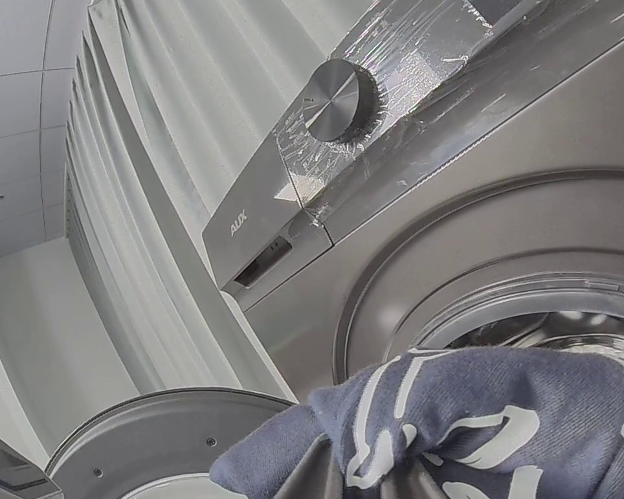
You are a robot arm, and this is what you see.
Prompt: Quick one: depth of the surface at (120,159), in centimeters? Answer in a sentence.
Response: The surface at (120,159) appears at a camera distance of 148 cm.

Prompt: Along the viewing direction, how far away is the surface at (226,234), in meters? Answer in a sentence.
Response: The surface at (226,234) appears at a camera distance of 0.39 m.

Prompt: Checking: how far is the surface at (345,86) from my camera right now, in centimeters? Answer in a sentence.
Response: The distance from the camera to the surface at (345,86) is 21 cm.

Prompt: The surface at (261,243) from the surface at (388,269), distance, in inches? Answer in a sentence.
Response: The distance separating the surface at (261,243) and the surface at (388,269) is roughly 5 in.

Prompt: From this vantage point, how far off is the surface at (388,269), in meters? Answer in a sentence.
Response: Looking through the camera, the surface at (388,269) is about 0.26 m away.

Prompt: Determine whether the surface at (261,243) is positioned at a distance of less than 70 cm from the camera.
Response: yes

